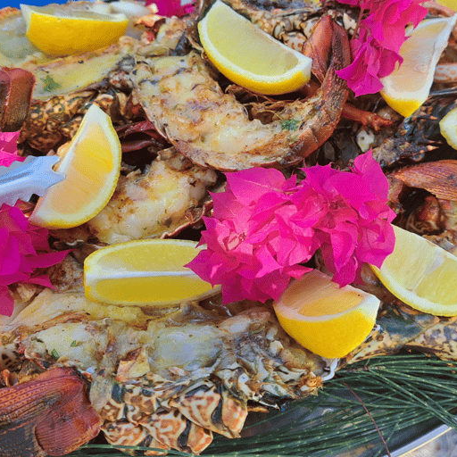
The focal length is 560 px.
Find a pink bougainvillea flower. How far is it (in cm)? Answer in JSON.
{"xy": [294, 228], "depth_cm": 26.1}
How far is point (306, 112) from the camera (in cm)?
33.1
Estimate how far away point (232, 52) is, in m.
0.341
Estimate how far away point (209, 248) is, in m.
0.279
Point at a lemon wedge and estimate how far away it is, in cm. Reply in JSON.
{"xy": [145, 273], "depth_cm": 29.8}
